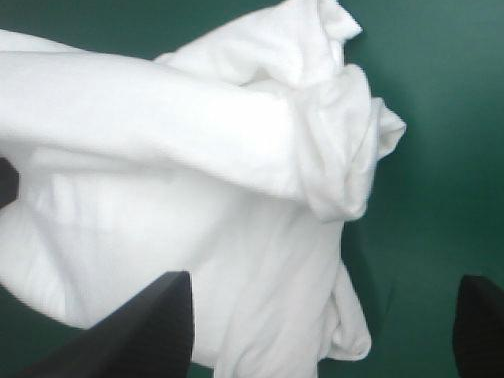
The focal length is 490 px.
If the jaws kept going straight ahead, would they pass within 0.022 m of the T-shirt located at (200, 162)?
Nope
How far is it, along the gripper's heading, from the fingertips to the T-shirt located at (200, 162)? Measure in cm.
About 6.1 cm along the axis.
